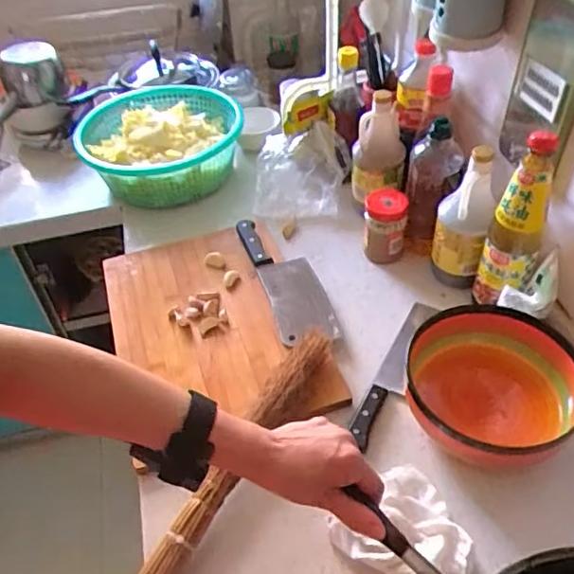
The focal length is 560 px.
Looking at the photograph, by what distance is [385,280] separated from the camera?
0.885 m

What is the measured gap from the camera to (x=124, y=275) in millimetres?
904

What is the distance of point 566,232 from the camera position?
2.350 feet

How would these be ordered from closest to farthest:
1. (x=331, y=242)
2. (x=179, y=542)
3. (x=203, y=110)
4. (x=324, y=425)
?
1. (x=324, y=425)
2. (x=179, y=542)
3. (x=331, y=242)
4. (x=203, y=110)

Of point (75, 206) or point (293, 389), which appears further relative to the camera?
point (75, 206)

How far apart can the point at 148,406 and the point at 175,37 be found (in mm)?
1176

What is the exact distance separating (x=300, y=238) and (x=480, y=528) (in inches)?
21.22

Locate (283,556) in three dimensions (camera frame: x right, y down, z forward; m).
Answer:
(-0.004, 0.289, 0.601)

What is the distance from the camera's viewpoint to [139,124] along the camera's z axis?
3.424ft

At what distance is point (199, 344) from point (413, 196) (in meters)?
0.396

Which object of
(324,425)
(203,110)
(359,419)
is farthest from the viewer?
(203,110)

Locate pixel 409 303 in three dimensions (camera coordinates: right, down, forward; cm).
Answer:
(18.5, 2.5, 84.5)

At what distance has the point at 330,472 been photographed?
0.454 m

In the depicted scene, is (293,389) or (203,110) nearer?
(293,389)

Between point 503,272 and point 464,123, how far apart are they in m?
0.315

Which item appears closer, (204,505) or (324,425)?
(324,425)

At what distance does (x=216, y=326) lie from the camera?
806 millimetres

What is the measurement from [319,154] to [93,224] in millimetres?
447

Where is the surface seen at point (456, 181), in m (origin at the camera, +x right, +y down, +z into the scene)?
(0.254, -0.159, 0.842)

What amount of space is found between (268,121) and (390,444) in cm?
72.7

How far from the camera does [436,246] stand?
0.837 m

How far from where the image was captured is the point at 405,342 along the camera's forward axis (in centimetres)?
75.9

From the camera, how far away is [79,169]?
118.1 centimetres
